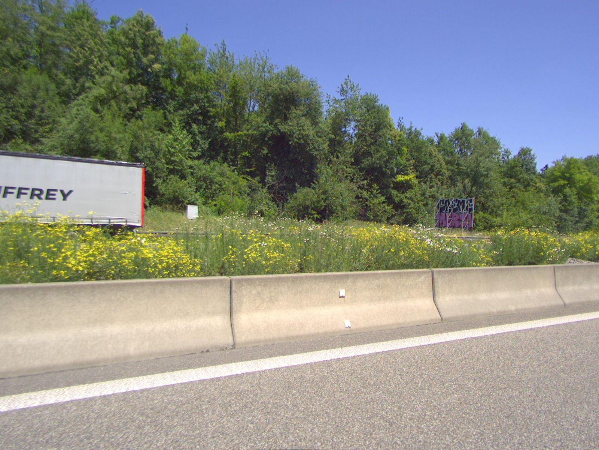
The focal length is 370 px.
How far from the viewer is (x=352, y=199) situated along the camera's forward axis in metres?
44.0

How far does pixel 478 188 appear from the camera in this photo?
51.8 metres

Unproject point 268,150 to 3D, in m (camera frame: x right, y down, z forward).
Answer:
(-3.61, -8.35, 42.90)

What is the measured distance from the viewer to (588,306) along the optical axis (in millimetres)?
7517

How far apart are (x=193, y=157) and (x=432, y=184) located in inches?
1326

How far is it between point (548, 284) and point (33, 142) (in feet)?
108

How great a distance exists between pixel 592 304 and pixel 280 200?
1159 inches

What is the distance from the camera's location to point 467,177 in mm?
53220

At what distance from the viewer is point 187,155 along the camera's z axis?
3462cm

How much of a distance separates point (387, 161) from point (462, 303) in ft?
141

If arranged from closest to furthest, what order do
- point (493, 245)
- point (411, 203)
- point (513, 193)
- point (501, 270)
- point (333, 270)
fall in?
point (333, 270)
point (501, 270)
point (493, 245)
point (411, 203)
point (513, 193)

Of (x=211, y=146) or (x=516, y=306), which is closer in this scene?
(x=516, y=306)

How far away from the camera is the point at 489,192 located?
55664mm

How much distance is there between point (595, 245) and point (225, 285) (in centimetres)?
1096

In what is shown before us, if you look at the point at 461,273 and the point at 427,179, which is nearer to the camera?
the point at 461,273

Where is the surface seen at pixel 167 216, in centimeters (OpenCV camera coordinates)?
(-669, -38, 1852)

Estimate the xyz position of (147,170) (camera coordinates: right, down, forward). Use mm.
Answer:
(-7522, -2603, 18114)

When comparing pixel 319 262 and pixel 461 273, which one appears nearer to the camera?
pixel 319 262

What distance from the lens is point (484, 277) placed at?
6.99 metres

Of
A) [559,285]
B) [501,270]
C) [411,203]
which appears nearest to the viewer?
[501,270]

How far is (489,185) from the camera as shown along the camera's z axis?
55144 millimetres

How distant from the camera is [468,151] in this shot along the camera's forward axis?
203 feet

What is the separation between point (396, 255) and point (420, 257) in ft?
1.69
